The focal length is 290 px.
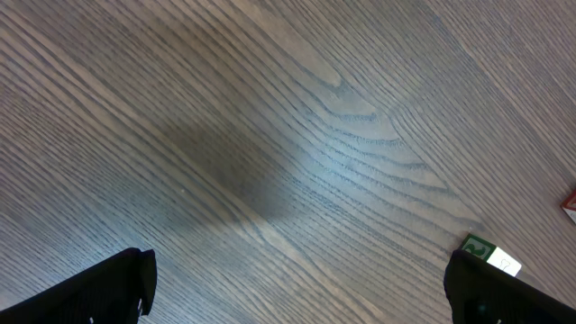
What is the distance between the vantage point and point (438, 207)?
25.6cm

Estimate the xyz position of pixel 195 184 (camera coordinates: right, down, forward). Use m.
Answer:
(-0.071, 0.018, 0.223)

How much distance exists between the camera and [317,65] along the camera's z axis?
226 millimetres

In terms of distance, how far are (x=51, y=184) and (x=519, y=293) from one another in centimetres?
26.4

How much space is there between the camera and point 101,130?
0.684 ft

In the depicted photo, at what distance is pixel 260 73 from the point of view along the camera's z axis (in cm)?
22.0

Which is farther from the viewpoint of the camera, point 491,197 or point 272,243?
point 491,197

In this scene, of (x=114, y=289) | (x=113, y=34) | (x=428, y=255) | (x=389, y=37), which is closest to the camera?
(x=114, y=289)

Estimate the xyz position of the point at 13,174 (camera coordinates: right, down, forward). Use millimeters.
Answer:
(-192, 9, 204)

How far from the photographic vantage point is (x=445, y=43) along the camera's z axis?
0.239m

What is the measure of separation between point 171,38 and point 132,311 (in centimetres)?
18.2

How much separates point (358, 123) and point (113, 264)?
19.6cm

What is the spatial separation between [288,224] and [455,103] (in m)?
0.174

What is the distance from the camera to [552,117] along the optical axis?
26.3cm

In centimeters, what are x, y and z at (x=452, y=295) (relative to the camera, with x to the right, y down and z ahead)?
(4.9, 4.0, 8.6)

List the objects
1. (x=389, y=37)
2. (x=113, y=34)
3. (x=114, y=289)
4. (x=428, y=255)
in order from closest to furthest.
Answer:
(x=114, y=289), (x=113, y=34), (x=389, y=37), (x=428, y=255)

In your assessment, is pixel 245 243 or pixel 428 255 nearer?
pixel 245 243

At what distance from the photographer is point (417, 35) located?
0.770 feet

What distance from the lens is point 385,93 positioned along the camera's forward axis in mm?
237

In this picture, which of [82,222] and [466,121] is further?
[466,121]

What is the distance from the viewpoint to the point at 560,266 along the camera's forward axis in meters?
0.285

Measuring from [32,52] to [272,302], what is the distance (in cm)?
25.4

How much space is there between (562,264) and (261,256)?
297 mm
